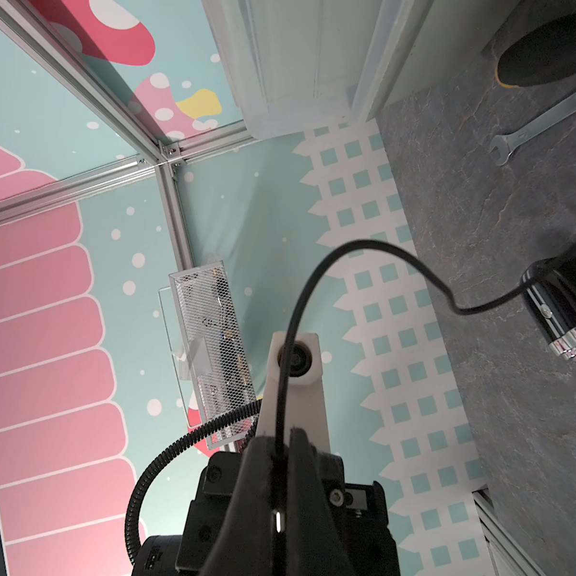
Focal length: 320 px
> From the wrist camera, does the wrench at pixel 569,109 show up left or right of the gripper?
right
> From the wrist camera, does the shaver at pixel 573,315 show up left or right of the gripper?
right
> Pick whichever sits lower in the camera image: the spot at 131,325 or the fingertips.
the fingertips
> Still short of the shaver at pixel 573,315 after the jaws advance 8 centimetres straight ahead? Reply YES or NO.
YES
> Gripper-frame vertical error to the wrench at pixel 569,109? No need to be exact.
3 inches up
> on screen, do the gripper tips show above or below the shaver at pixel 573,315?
below
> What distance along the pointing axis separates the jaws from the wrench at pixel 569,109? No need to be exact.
around 7 inches
